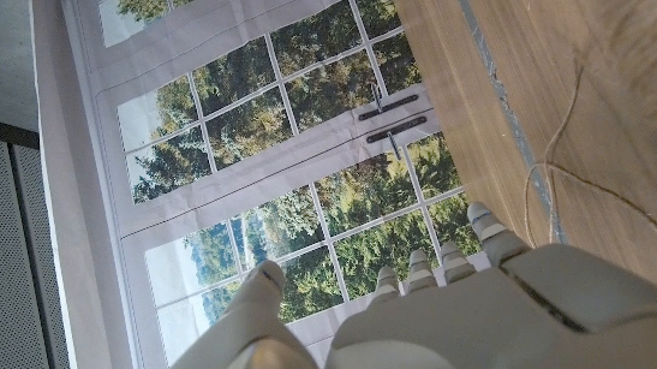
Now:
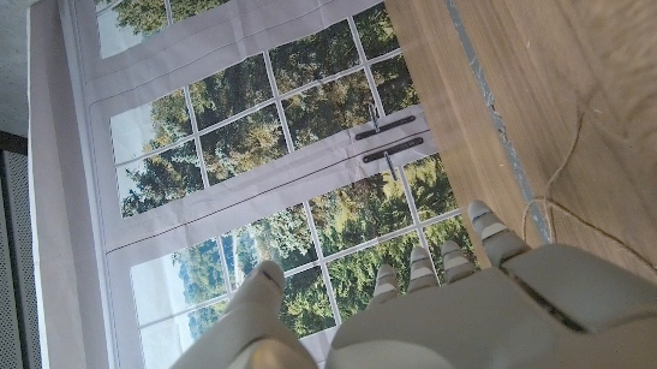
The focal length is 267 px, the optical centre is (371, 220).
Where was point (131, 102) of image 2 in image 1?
[136, 90]
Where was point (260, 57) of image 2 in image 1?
[261, 40]
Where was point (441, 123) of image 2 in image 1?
[444, 100]
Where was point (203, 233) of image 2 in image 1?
[213, 217]
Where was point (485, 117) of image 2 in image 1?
[488, 87]
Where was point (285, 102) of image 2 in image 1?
[288, 85]
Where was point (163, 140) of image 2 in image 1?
[170, 126]
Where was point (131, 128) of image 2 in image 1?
[138, 115]
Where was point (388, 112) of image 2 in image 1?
[391, 91]
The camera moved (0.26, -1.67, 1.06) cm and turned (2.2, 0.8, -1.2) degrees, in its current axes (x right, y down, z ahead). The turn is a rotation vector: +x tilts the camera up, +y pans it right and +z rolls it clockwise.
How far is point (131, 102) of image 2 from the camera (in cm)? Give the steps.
Match in image 1: (136, 90)
Lens distortion: small, but non-square pixels can throw off triangulation
Estimated depth ≈ 62.6 cm
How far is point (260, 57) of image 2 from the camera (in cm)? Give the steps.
Match in image 1: (261, 40)
Lens distortion: small, but non-square pixels can throw off triangulation
Estimated depth ≈ 59.6 cm
